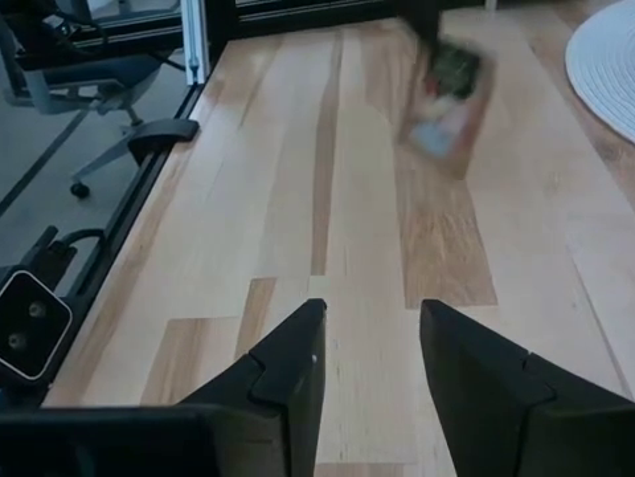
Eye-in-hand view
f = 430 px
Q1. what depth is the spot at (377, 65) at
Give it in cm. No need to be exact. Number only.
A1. 42

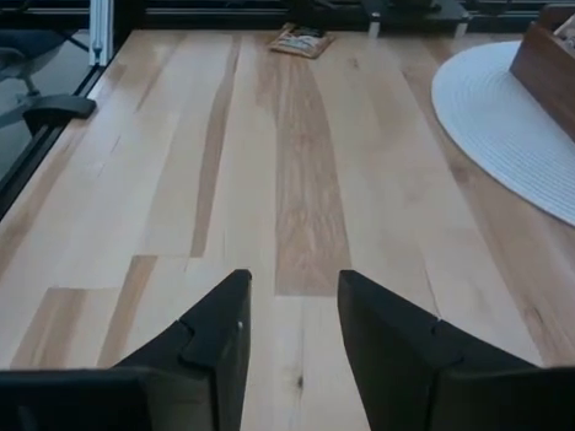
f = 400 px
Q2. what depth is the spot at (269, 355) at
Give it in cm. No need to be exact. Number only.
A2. 20

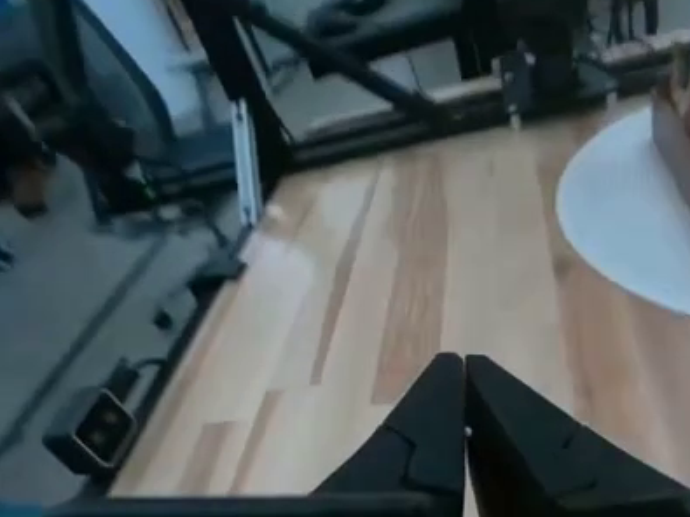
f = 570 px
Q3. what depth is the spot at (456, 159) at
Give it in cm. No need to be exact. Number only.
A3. 63

